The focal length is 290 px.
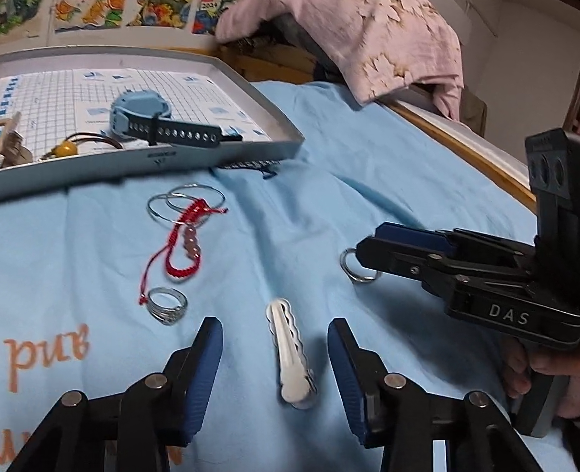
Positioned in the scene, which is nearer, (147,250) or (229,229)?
(147,250)

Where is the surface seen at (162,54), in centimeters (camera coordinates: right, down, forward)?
(-18.5, -27.5, 34.8)

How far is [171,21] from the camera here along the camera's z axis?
826 mm

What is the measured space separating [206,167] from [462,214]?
0.803ft

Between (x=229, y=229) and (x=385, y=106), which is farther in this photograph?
(x=385, y=106)

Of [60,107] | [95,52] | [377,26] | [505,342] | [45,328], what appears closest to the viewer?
[45,328]

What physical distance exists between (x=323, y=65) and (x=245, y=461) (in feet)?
2.31

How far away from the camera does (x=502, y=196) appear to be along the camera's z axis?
0.31m

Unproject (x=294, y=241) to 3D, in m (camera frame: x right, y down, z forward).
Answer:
(0.003, 0.004, 0.184)

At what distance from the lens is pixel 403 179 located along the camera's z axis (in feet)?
0.94

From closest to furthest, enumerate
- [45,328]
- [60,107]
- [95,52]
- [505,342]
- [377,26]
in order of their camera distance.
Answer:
1. [45,328]
2. [505,342]
3. [60,107]
4. [95,52]
5. [377,26]

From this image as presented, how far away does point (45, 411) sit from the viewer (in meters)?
0.07

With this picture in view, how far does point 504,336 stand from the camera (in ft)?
0.49

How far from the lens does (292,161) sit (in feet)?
0.99

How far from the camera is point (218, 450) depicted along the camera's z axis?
0.269 ft

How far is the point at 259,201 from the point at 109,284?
0.13 meters

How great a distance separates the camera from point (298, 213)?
0.702 feet

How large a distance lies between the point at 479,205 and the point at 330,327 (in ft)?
0.83

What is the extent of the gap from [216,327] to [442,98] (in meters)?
0.85

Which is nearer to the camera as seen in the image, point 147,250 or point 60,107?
point 147,250

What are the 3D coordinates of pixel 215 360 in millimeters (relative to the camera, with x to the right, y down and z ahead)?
(-28, 47, 102)

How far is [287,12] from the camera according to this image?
0.57 meters

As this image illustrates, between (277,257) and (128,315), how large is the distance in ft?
0.29
